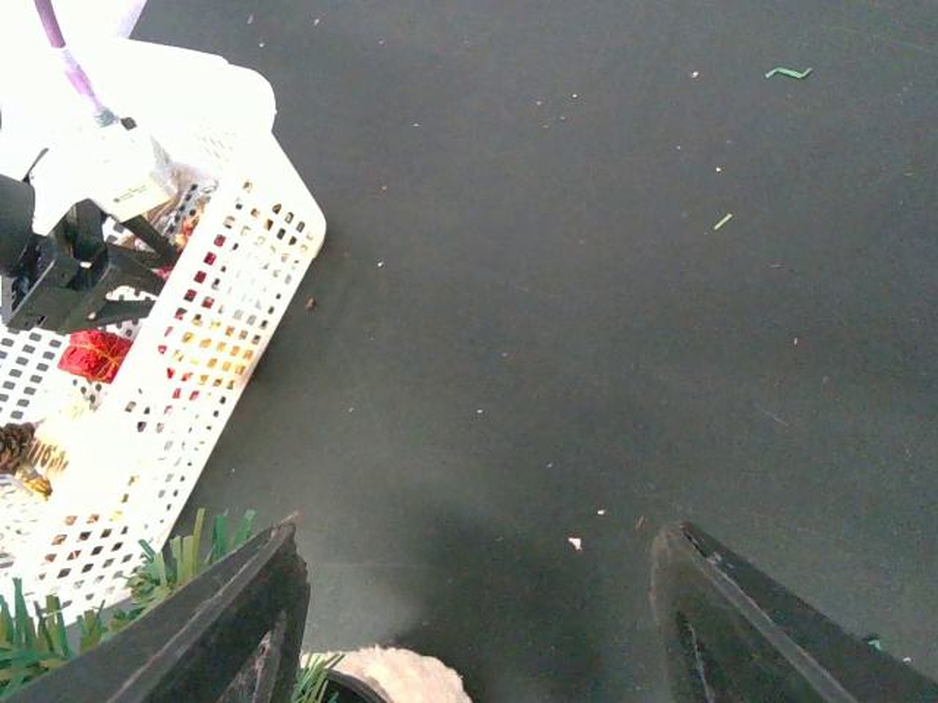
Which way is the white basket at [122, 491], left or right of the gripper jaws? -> That's left.
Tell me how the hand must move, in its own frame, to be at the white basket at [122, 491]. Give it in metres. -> It's 0.19m to the left, 0.13m down and 0.16m forward in the gripper's frame.
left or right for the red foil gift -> Left.
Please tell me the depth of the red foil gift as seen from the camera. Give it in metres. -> Approximately 0.40m.
